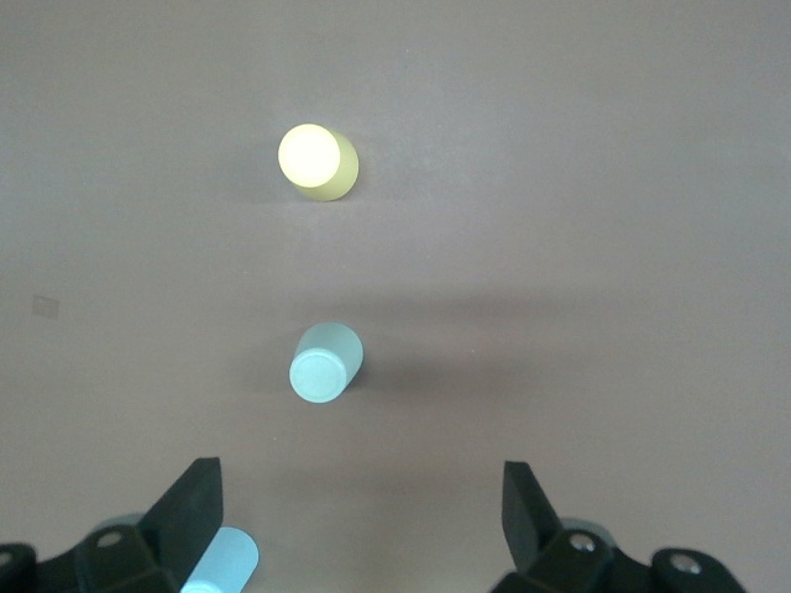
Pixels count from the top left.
[request] Along the gripper's pointing direction, would the yellow cup near x=319, y=162 lie beyond a 15 cm advance? Format: JSON
[reply] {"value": true}
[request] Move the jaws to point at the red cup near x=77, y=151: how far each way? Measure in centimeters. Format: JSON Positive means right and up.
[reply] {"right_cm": null, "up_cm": null}
